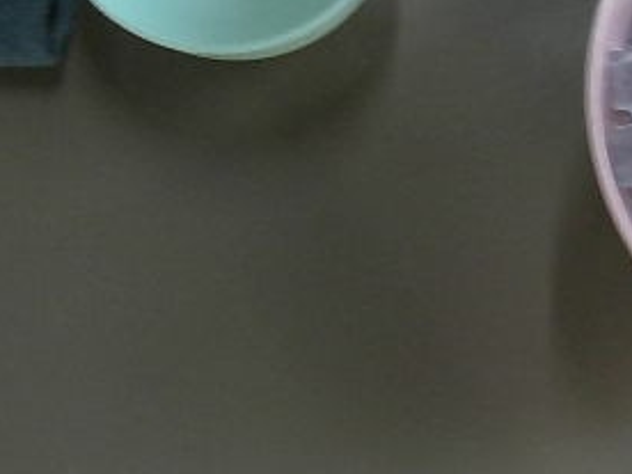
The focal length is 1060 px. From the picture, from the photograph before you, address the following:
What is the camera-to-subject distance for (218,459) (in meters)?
0.439

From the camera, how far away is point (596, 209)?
42.3 centimetres

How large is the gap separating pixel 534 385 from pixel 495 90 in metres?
0.123

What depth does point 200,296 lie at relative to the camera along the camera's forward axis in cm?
45.1

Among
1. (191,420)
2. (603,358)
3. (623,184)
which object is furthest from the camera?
(191,420)

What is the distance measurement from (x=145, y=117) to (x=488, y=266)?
15.8cm

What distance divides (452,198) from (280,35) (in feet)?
0.309

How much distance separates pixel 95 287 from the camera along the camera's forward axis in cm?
46.0

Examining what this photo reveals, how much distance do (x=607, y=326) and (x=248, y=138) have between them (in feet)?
0.553

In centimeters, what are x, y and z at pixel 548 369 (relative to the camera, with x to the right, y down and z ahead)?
(9.3, 5.3, 41.8)

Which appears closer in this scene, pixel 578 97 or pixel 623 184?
pixel 623 184

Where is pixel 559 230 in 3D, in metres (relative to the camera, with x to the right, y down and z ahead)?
(0.099, -0.003, 0.425)

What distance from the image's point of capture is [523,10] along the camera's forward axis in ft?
1.444

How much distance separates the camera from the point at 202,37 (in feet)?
1.431

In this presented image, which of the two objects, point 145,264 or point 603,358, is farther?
point 145,264

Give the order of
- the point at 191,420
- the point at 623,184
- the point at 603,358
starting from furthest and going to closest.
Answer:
the point at 191,420, the point at 603,358, the point at 623,184

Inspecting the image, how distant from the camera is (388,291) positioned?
435 mm

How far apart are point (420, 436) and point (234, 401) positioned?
0.078 meters

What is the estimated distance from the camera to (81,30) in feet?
1.560

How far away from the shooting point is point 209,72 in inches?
18.24

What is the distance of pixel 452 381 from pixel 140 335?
131mm

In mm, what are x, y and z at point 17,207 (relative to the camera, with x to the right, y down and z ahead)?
(-124, -12, 471)

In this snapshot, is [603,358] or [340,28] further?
[340,28]
